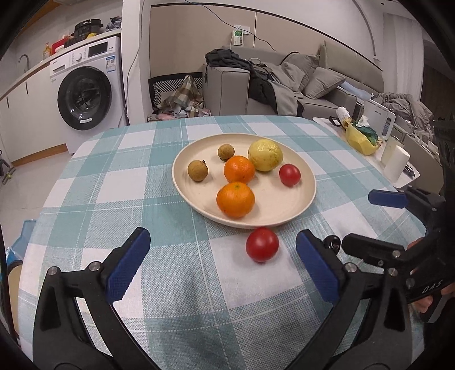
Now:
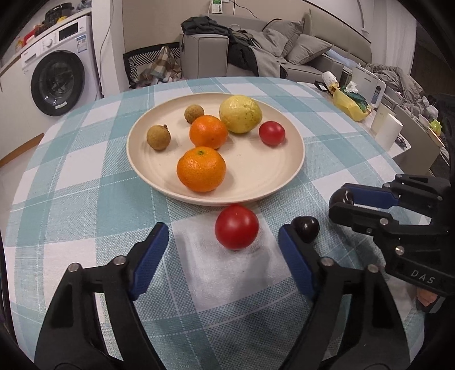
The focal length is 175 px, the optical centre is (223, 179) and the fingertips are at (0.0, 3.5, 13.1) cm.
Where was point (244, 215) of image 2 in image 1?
[269, 236]
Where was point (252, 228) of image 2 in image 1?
[274, 247]
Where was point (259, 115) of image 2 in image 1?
[280, 157]
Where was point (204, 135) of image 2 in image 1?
[236, 173]
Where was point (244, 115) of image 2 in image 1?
[269, 157]
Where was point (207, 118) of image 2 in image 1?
[239, 158]
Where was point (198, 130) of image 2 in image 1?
[232, 169]
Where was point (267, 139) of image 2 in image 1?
[286, 180]
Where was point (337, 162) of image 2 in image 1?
[344, 196]
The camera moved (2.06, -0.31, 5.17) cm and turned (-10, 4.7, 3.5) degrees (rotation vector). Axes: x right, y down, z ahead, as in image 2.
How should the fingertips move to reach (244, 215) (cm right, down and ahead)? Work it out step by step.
Same point in image 1: (269, 236)
Lens distortion: too large to triangulate
Depth by eye ≈ 13.8 cm
Right of the camera = (x − centre x) × depth ÷ focal length = (244 − 223) × 13.8 ÷ 175 = 1.7 cm
Down from the camera = (y − centre y) × depth ÷ focal length = (215 − 179) × 13.8 ÷ 175 = 2.8 cm
Offset = (right, down, depth) − fingertips = (1.7, 2.8, 13.8) − (0.0, 3.5, 13.1) = (1.7, -0.7, 0.7) cm
Between the fingers? maybe
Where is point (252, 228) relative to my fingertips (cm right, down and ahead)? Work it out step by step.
Same point in image 1: (274, 247)
Lens distortion: too large to triangulate
Depth by eye ≈ 13.6 cm
Right of the camera ≈ 2.4 cm
Down from the camera ≈ 4.0 cm
Offset = (right, down, depth) − fingertips = (2.4, 4.0, 13.6) − (0.0, 3.5, 13.1) = (2.4, 0.5, 0.5) cm
Between the fingers? maybe
